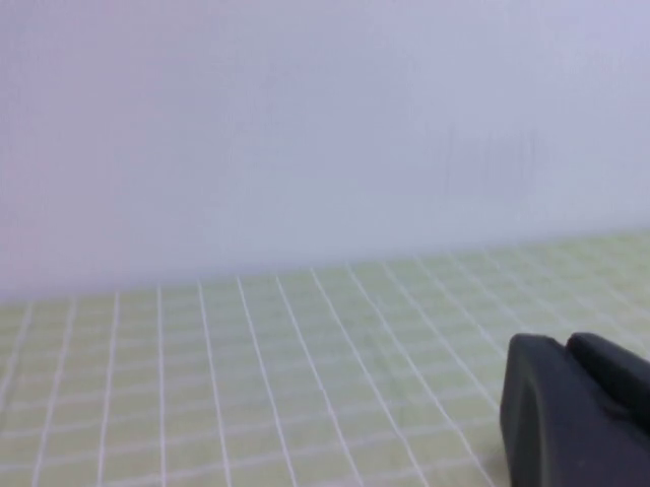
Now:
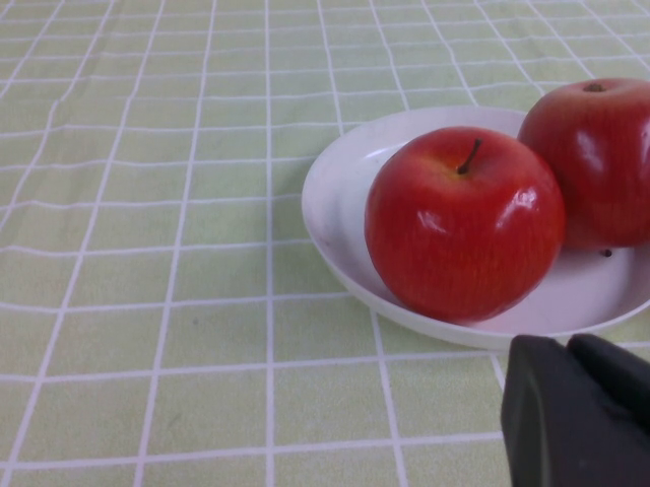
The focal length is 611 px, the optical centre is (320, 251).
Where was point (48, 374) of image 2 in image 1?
out of view
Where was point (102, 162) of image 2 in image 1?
out of view
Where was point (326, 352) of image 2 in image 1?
out of view
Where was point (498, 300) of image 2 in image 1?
out of view
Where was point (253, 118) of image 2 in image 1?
out of view
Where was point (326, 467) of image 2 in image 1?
out of view
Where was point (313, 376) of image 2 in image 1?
out of view
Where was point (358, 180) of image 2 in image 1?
out of view
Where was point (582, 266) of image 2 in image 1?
out of view
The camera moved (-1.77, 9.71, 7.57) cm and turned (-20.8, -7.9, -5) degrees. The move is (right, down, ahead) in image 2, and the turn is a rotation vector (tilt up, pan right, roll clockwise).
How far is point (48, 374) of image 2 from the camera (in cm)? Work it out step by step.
Same point in image 1: out of view, so can't triangulate
Estimated depth ≈ 26.8 cm
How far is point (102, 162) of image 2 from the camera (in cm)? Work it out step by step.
Same point in image 1: out of view, so can't triangulate
Estimated depth ≈ 39.0 cm
